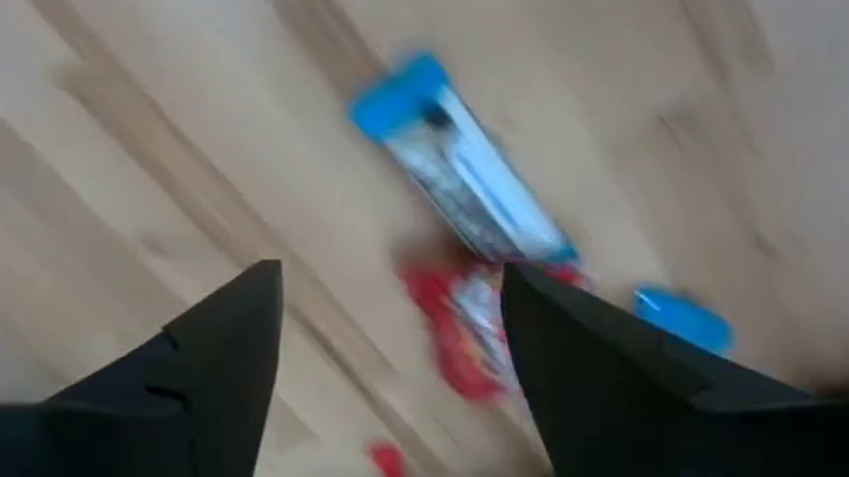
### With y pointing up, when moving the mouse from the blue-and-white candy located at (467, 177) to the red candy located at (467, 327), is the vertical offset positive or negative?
negative

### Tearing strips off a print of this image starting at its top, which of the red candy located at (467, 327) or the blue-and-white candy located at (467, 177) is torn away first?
the blue-and-white candy

